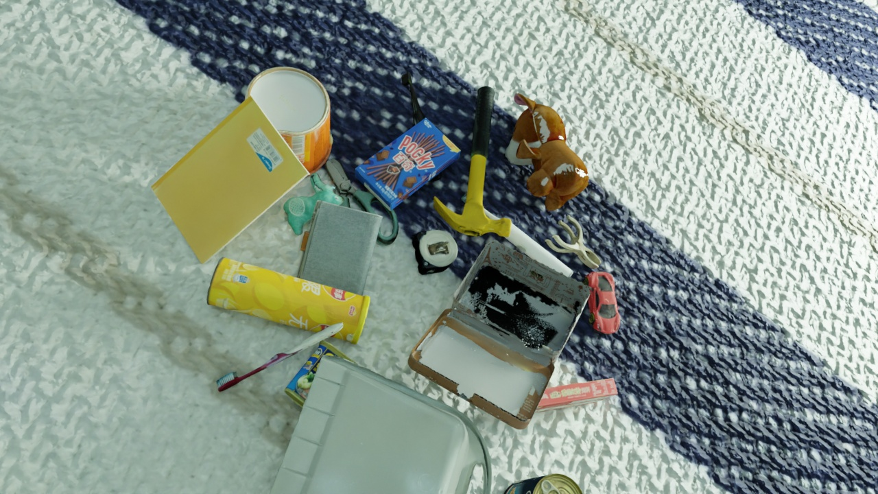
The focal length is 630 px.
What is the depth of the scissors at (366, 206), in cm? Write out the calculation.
Edge pixels: (328, 160), (396, 238)
Real span parallel to the image plane ≈ 16.5 cm
Apparent span = √((396 − 328)² + (238 − 160)²) = 103 px
Distance from the camera = focal length × real span / apparent span = 630 × 16.5 / 103 = 100.9 cm
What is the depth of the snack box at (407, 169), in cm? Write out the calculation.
Edge pixels: (371, 191), (444, 134)
Real span parallel to the image plane ≈ 14.8 cm
Apparent span = √((444 − 371)² + (191 − 134)²) = 93 px
Distance from the camera = focal length × real span / apparent span = 630 × 14.8 / 93 = 100.3 cm
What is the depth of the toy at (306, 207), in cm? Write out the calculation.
Edge pixels: (287, 221), (334, 187)
Real span parallel to the image plane ≈ 8.8 cm
Apparent span = √((334 − 287)² + (221 − 187)²) = 58 px
Distance from the camera = focal length × real span / apparent span = 630 × 8.8 / 58 = 95.6 cm
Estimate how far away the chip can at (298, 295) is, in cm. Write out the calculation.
Edge pixels: (212, 280), (365, 321)
Real span parallel to the image plane ≈ 22.1 cm
Apparent span = √((365 − 212)² + (321 − 280)²) = 158 px
Distance from the camera = focal length × real span / apparent span = 630 × 22.1 / 158 = 88.1 cm
